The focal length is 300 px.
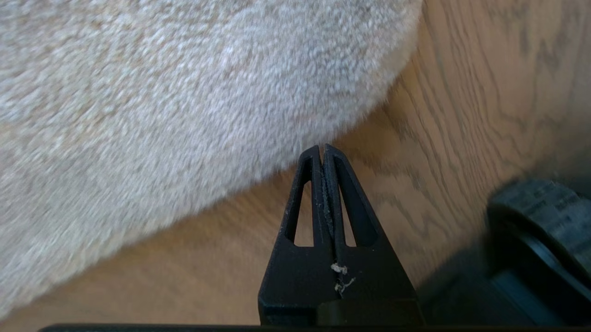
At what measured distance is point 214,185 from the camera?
226 millimetres

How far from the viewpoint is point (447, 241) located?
16.80 inches

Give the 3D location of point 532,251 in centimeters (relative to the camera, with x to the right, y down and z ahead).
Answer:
(25.0, 8.4, 31.1)

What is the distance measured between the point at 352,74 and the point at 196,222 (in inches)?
6.86

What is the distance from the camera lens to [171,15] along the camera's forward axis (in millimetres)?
159

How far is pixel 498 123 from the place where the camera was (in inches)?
12.42

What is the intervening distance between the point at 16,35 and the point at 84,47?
0.027m

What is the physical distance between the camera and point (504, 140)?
1.102ft

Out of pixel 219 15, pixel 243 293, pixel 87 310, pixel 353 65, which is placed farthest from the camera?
pixel 243 293

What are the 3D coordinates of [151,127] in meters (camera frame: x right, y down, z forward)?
(-0.091, -0.028, 0.189)

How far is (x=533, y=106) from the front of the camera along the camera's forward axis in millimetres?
318

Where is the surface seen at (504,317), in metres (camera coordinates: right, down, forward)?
(0.232, 0.160, 0.326)

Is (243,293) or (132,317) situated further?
(243,293)

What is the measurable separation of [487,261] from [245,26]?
0.453 meters

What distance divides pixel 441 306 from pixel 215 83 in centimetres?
39.4

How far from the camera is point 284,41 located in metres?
0.181

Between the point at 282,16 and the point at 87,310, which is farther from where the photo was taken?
the point at 87,310

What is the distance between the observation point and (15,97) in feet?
0.520

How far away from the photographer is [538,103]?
1.042 ft

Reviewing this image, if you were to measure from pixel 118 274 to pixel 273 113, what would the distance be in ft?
0.660

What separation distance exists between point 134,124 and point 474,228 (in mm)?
450

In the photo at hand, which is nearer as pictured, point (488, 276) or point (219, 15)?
point (219, 15)

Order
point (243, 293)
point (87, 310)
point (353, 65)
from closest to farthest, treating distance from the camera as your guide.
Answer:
point (353, 65), point (87, 310), point (243, 293)
